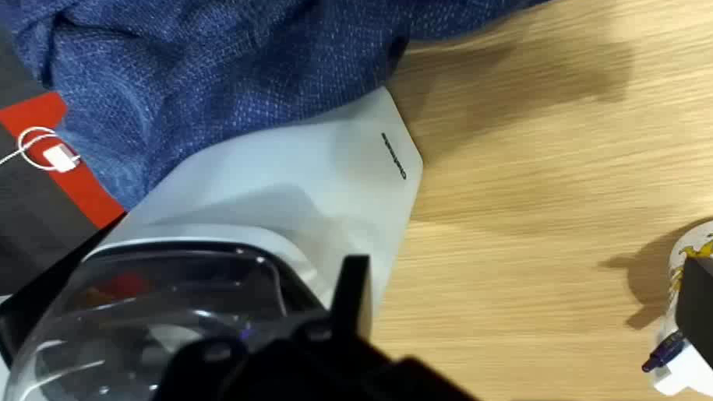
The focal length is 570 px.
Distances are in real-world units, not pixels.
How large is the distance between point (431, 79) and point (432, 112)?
25mm

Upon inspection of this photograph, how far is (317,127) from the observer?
321 mm

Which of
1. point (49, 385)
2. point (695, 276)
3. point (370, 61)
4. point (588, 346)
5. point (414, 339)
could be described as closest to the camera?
point (695, 276)

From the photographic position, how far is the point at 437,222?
45.1 cm

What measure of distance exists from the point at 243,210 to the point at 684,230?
0.988ft

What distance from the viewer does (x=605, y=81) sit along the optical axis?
1.094 feet

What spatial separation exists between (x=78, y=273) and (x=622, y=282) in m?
0.368

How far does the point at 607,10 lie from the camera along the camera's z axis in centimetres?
30.8

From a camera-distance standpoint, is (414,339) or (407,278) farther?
(414,339)

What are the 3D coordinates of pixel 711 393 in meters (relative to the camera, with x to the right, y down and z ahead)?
(0.228, 0.125, 0.345)

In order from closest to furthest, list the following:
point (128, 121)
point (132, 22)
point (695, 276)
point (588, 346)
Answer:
point (695, 276) → point (132, 22) → point (128, 121) → point (588, 346)

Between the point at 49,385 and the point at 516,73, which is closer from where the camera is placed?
the point at 49,385

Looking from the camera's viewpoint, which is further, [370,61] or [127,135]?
[127,135]

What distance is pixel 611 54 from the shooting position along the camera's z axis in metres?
0.322

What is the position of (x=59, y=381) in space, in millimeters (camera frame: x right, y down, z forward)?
(-117, 72, 240)

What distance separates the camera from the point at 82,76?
369 mm

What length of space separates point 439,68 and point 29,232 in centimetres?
206.3

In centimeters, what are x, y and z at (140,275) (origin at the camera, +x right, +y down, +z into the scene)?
(-8.8, 3.1, 24.7)

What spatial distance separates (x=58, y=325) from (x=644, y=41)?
0.323 m

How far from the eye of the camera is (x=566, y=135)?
1.198 feet

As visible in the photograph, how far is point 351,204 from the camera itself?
312mm

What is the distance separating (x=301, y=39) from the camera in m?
0.300

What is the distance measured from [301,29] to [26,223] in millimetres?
2040
